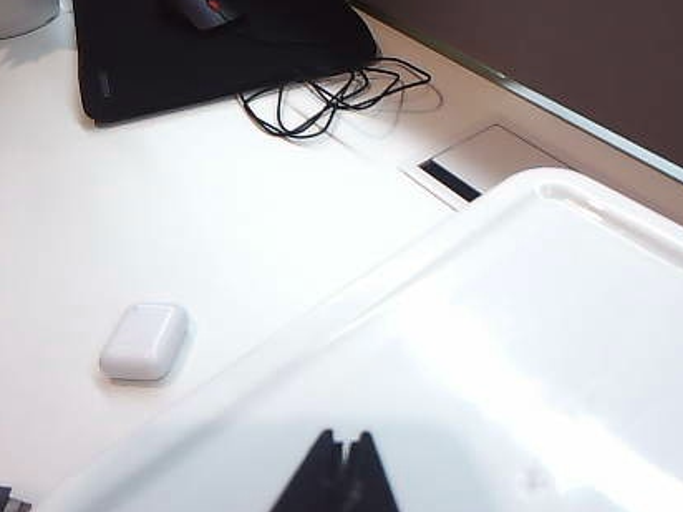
> what is distance of the small white case to the camera
A: 351.5cm
B: 92.5cm
C: 47.5cm
D: 180.3cm
C
> Width across the small white case, please.
A: 0.9cm
B: 2.0cm
C: 4.3cm
C
